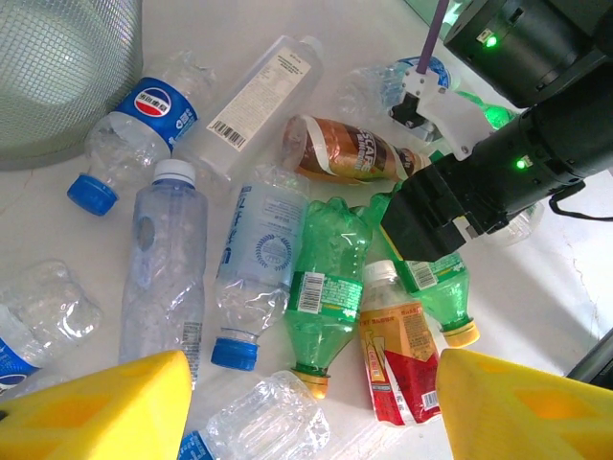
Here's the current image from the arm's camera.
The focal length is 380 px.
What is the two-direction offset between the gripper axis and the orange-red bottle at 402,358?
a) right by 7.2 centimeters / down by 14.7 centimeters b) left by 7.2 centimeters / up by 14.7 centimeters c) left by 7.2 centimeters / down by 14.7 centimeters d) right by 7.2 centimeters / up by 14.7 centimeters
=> a) right by 7.2 centimeters / down by 14.7 centimeters
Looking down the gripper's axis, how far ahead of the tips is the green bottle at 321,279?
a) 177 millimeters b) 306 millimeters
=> a) 177 millimeters
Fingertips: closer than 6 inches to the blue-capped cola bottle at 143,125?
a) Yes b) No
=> b) No
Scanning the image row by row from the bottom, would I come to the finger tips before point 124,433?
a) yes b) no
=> b) no
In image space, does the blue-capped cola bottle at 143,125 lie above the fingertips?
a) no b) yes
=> b) yes
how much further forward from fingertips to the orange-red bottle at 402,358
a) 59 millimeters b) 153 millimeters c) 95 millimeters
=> b) 153 millimeters
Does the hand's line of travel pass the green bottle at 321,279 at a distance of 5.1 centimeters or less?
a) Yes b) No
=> b) No
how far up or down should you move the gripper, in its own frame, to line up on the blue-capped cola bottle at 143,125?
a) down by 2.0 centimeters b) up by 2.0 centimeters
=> b) up by 2.0 centimeters
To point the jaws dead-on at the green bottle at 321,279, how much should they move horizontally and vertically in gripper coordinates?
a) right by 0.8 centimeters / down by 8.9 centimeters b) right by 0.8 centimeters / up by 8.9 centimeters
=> a) right by 0.8 centimeters / down by 8.9 centimeters
